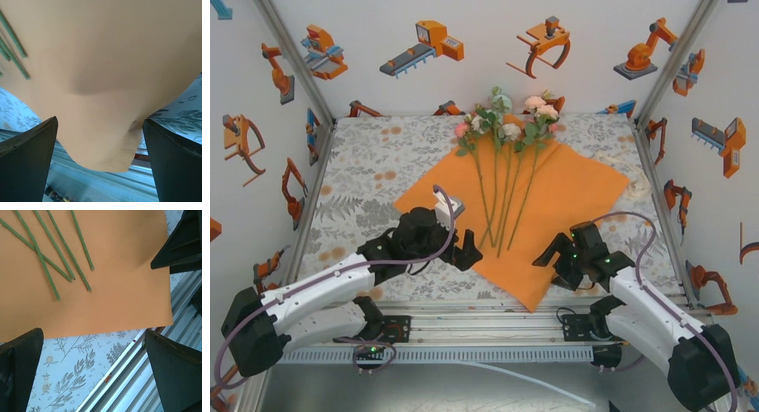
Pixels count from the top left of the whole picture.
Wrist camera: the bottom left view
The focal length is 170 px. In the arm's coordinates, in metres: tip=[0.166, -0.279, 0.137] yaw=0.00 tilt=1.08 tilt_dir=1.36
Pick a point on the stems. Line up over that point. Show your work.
Stems: at (39, 252)
Going straight down, the gripper lands at: (66, 335)
Gap right in the image ≈ -0.049 m
Gap up in the image ≈ 0.127 m
Image right, in the arm's axes = (cos(yaw), sin(yaw)) = (cos(0.00), sin(0.00)) = (1.000, 0.000)
Image up, in the arm's axes = (-sin(yaw), cos(yaw)) = (0.000, 1.000)
Move = gap right · image right + gap up · image up = -0.049 · (1.000, 0.000) + 0.127 · (0.000, 1.000) = (-0.049, 0.127) m
New position = tip + move = (0.166, -0.279) + (-0.049, 0.127) = (0.117, -0.152) m
Distance to move = √((-0.049)² + 0.127²) = 0.136 m
Lined up before the move (within 0.02 m)? 0.136 ≥ 0.02, so no
